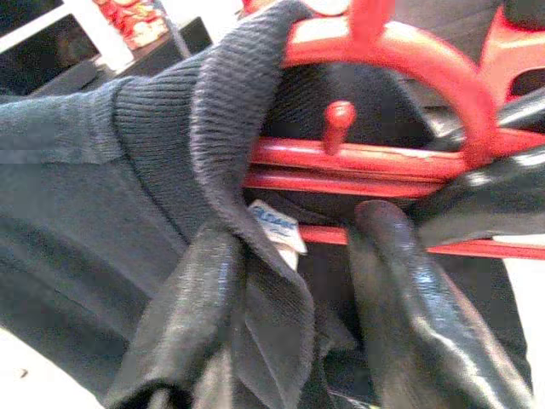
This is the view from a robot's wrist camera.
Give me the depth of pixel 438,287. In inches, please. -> roughly 2.3 inches
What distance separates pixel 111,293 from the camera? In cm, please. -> roughly 18.1 centimetres
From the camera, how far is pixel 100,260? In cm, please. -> roughly 15.5 centimetres
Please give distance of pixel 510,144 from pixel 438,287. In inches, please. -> roughly 2.3 inches
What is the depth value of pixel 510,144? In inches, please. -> roughly 3.7 inches
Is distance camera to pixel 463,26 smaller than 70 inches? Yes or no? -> yes
